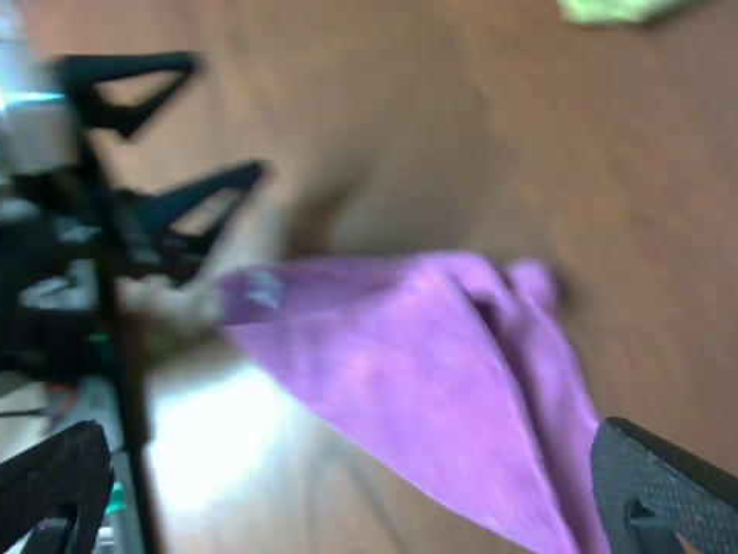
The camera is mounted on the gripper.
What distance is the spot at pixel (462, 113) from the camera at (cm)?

It's 44.4 cm away.

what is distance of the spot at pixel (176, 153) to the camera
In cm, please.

Looks like 49.0 cm.

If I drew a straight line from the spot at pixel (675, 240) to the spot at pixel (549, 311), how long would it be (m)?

Estimated: 0.109 m.

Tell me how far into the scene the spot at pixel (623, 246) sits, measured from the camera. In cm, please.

Roughly 39.7 cm.

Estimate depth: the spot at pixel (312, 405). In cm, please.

About 40.7 cm.

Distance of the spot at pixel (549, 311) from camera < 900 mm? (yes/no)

Yes.

